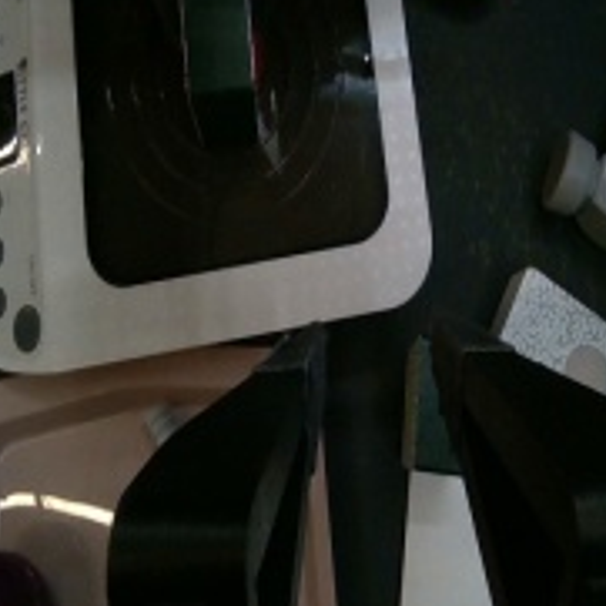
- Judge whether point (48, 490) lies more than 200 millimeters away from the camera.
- yes
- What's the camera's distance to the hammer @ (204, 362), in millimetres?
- I can't tell, because I don't see any hammer.
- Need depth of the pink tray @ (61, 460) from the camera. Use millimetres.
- approximately 247 millimeters
